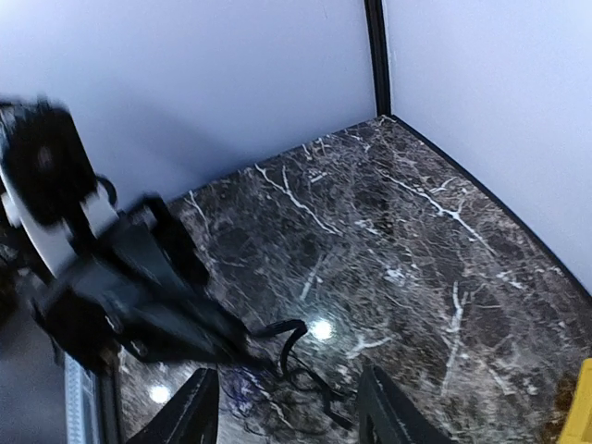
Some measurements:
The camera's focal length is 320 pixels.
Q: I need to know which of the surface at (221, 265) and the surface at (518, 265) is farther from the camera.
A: the surface at (221, 265)
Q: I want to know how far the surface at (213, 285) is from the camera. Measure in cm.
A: 50.9 cm
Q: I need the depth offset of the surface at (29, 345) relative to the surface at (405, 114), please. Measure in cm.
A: -22.9 cm
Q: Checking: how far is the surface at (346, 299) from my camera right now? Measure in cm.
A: 43.9 cm
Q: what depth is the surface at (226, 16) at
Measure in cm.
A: 52.5 cm
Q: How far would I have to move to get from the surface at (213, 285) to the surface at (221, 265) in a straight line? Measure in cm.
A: 4.1 cm
